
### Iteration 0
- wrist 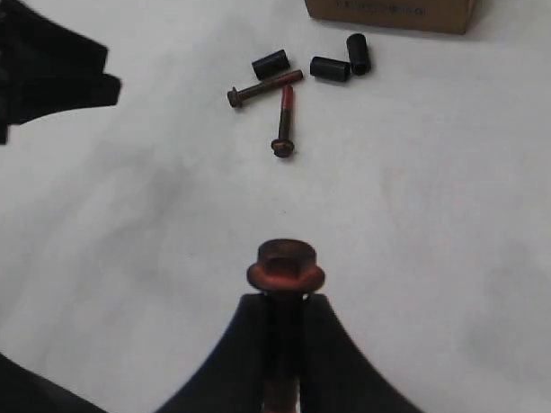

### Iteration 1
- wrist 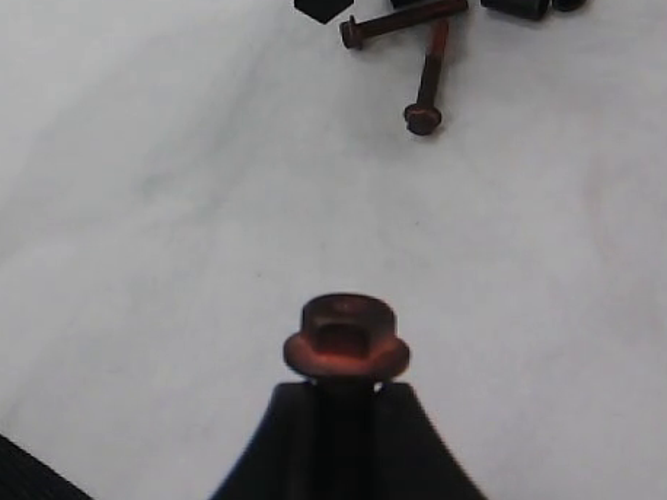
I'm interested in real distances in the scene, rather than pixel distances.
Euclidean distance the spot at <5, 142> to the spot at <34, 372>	16.1cm.
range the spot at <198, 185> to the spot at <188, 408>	12.0cm.
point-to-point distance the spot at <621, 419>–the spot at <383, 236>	13.0cm.
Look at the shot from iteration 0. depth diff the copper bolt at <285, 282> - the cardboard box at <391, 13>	-26.1cm.
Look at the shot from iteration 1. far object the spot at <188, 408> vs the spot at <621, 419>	The spot at <188, 408>.
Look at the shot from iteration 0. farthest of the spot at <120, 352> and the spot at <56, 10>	The spot at <56, 10>.
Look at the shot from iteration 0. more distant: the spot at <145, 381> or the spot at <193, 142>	The spot at <193, 142>.
